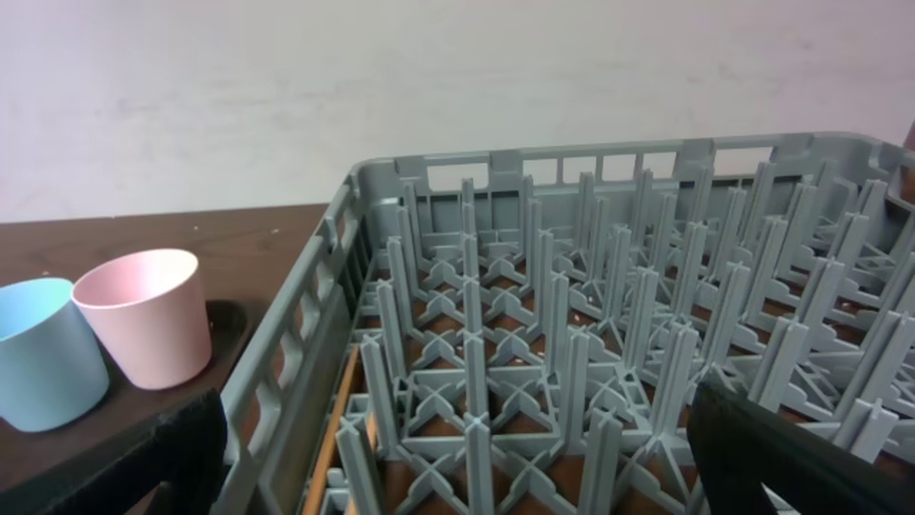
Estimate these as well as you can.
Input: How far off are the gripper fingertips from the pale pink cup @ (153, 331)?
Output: Estimated at 29.1 cm.
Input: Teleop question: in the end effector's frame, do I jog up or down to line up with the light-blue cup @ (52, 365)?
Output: Shift down.
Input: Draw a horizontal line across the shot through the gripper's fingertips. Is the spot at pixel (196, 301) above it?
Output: Yes.
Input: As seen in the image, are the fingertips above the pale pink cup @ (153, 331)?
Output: No.
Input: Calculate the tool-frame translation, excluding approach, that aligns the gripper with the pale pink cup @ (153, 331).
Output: Go 20.0 cm to the left and 10.2 cm down.
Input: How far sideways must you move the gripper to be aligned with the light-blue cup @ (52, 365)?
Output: It's 25.7 cm to the left.
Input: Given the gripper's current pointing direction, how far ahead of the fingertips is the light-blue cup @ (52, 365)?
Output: 16.4 cm in the pointing direction.
